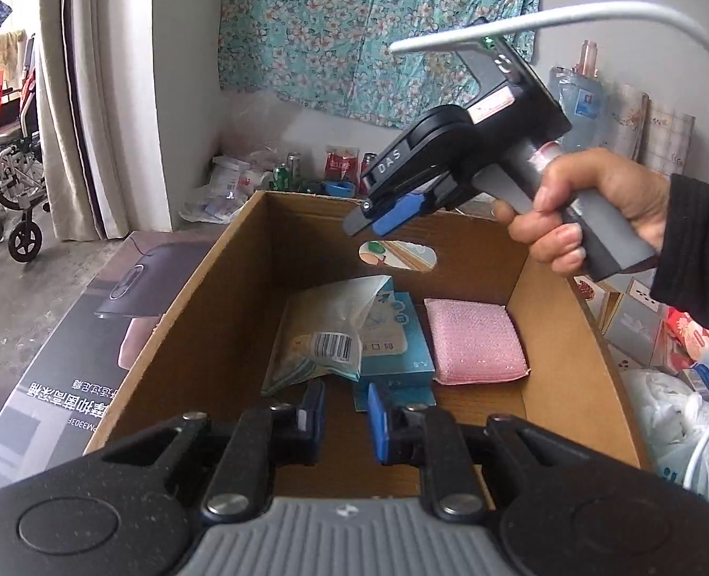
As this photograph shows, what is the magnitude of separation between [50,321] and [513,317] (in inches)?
51.45

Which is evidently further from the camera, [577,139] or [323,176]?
[323,176]

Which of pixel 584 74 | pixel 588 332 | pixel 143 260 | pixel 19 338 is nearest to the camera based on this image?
pixel 588 332

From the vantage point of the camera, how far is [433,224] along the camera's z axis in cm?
38.6

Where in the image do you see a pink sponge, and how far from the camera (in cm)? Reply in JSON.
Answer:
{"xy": [475, 341], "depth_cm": 35.5}

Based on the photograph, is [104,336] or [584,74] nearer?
[104,336]

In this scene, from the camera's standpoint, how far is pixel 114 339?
40.4 centimetres

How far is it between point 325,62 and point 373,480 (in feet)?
5.494

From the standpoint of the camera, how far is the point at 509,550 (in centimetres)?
4.6

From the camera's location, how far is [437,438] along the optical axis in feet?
0.278

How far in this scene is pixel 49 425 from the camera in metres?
0.300

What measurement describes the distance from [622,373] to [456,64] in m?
1.611

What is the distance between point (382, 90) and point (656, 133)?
1312 millimetres

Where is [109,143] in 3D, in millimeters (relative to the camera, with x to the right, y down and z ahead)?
(-897, -539, 1182)

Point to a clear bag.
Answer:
[326,333]

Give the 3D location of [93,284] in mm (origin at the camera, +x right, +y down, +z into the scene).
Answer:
(-365, -7, 469)

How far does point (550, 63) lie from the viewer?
140.4cm

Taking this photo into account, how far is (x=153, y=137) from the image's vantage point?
47.52 inches

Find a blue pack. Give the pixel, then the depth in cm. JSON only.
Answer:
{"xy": [398, 349], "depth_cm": 35.0}

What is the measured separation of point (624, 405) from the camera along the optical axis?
193 millimetres

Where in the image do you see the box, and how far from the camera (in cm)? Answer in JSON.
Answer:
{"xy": [194, 301], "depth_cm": 25.4}
